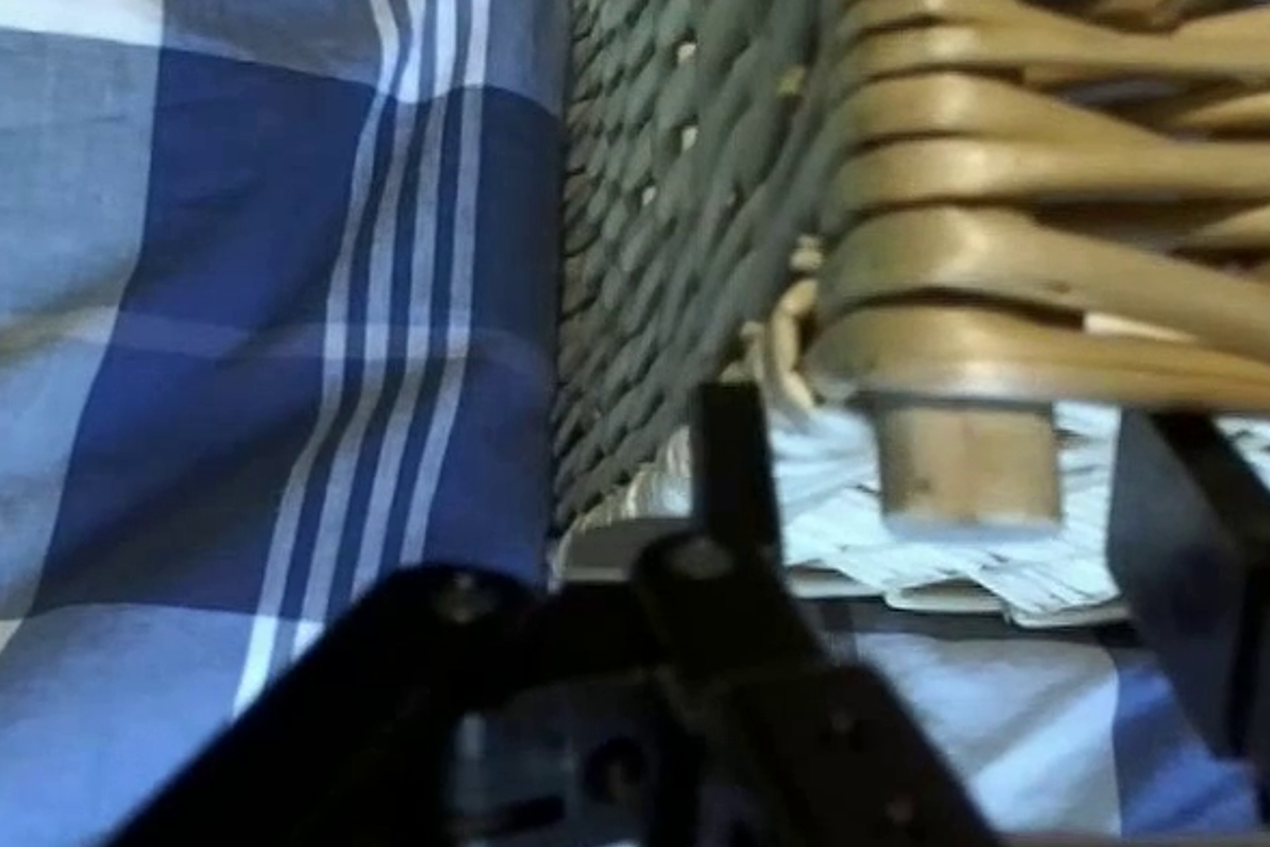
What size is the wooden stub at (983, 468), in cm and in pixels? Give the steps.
Physical size ≈ 1.8 cm
Edge pixels: (878, 466), (1060, 470)
Size in pixels = √((1060 − 878)² + (470 − 466)²) = 182 px
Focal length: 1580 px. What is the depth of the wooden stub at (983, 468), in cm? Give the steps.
Depth = focal length × physical size ÷ size in pixels = 1580 × 1.8 ÷ 182 = 15.6 cm
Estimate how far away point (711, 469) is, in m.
0.146
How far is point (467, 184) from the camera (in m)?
0.439
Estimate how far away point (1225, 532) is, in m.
0.136
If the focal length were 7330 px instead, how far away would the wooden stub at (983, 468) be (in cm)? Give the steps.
Depth = focal length × physical size ÷ size in pixels = 7330 × 1.8 ÷ 182 = 72.5 cm
